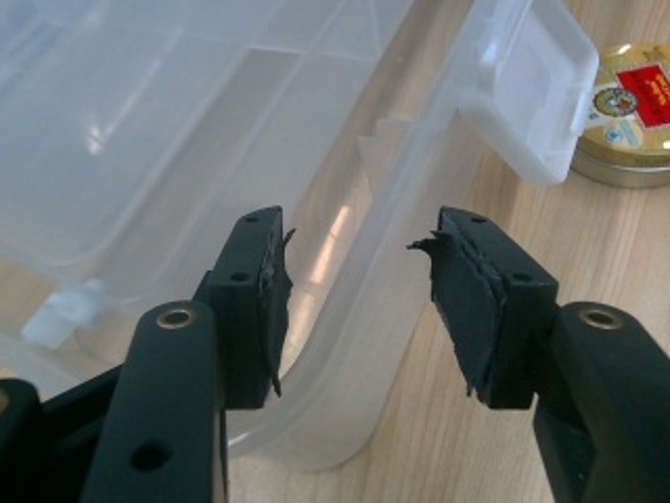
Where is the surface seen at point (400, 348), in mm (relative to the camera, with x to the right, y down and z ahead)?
(28, 42, 195)

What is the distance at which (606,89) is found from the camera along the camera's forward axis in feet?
0.684

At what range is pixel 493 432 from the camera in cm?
17.2

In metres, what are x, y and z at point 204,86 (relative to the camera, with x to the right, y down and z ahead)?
(-0.083, -0.104, 0.286)

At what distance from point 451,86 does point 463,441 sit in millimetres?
127

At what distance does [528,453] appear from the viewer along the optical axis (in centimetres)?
16.6

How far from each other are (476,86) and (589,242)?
0.110 m

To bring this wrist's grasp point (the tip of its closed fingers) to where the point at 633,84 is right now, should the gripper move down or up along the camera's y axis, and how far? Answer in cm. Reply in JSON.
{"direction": "up", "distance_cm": 7.7}

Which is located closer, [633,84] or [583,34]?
[583,34]

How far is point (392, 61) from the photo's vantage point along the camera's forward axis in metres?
0.279

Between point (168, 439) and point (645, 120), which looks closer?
point (168, 439)

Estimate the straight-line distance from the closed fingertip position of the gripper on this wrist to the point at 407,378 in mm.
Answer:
95

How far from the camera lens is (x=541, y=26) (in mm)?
143

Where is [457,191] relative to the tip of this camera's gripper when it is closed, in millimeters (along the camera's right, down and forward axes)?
(53, -32, 116)

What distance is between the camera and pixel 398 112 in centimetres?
25.9

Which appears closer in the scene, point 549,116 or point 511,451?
point 549,116

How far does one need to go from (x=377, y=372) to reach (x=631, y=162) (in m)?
0.140

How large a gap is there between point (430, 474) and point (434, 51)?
0.772 feet

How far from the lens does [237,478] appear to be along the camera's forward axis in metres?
0.183

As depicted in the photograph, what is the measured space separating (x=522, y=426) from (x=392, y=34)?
238 mm

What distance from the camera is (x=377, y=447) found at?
178 mm

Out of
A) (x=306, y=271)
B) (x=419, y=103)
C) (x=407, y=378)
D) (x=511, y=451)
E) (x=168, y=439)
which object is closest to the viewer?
(x=168, y=439)

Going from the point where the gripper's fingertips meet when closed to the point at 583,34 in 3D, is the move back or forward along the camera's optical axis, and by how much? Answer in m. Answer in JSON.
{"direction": "forward", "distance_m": 0.044}

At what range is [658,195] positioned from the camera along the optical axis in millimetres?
204

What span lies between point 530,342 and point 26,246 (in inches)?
10.26

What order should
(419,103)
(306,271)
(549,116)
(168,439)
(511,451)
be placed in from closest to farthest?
(168,439) < (549,116) < (511,451) < (306,271) < (419,103)

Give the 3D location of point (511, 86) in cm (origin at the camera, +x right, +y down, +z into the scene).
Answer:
(5.1, -4.8, 13.3)
